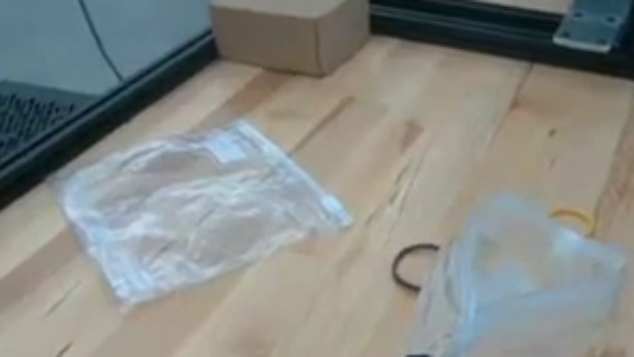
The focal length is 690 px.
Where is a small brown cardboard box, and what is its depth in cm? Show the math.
Location: (291, 20)
Edge pixels: (212, 23), (368, 23)
Size in the image = 368 - 212 = 156 px
Actual size ≈ 14.1 cm
Depth = focal length · actual size / size in the image = 690 · 14.1 / 156 = 62.4 cm
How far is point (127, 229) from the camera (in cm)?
44.0
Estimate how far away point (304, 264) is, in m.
0.418
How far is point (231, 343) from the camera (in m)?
0.369
